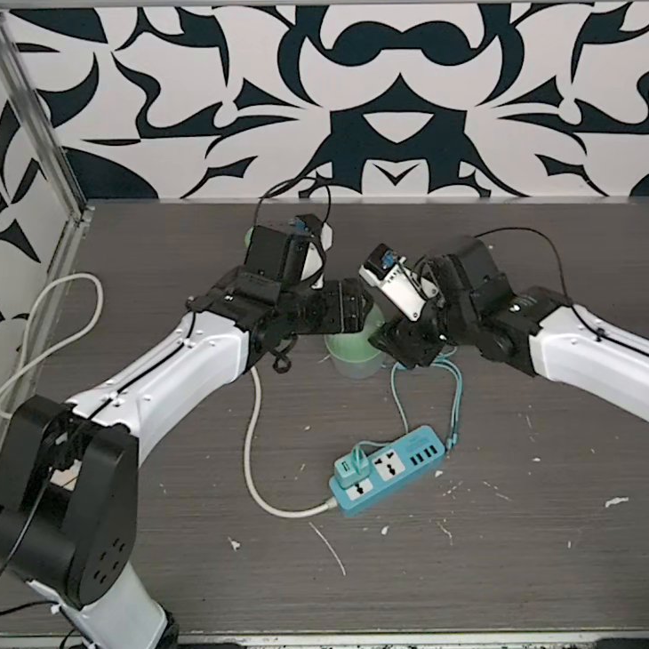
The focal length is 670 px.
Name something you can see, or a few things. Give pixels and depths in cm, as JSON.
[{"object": "teal usb power adapter", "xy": [349, 469], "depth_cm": 82.9}, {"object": "teal power strip", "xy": [411, 458], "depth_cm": 88.7}]
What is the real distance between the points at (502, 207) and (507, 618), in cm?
69.8
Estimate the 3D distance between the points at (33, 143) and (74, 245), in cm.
19.2
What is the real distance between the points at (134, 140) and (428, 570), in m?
0.823
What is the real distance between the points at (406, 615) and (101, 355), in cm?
57.0
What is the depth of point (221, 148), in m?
1.173
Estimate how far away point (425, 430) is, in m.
0.917
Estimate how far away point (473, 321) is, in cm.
68.9
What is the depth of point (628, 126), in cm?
117.2
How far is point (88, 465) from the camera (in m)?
0.452
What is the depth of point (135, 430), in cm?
48.4
